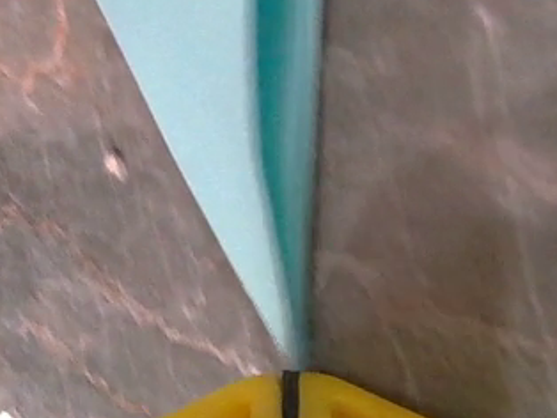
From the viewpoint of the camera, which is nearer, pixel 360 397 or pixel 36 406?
pixel 360 397

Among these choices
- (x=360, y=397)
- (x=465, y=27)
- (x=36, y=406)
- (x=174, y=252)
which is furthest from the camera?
(x=36, y=406)

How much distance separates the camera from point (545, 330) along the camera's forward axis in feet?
0.219

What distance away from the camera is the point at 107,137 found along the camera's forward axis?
118mm

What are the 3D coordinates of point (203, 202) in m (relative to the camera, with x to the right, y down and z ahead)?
(-0.011, -0.001, 0.102)

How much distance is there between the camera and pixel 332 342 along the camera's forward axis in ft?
0.296

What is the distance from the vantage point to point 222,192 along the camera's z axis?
9.8 centimetres

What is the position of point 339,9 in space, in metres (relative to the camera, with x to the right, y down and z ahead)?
(0.007, -0.022, 0.074)

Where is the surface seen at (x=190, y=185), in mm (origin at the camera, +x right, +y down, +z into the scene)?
(-13, -4, 103)

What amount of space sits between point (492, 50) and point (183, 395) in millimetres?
84

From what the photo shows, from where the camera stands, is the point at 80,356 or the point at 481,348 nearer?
the point at 481,348

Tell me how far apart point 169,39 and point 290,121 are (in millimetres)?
26

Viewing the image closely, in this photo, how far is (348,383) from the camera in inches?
3.48

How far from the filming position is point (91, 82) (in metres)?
0.117

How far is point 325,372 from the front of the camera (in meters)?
0.093

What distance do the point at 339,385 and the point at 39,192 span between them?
83 mm

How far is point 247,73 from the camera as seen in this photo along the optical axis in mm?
87

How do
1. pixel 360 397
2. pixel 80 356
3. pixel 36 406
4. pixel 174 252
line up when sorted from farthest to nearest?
1. pixel 36 406
2. pixel 80 356
3. pixel 174 252
4. pixel 360 397

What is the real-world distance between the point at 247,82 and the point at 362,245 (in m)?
0.025

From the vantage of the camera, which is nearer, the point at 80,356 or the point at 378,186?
the point at 378,186

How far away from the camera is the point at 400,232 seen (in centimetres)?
7.7

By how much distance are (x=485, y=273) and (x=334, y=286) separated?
22 millimetres

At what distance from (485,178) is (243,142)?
0.035 meters
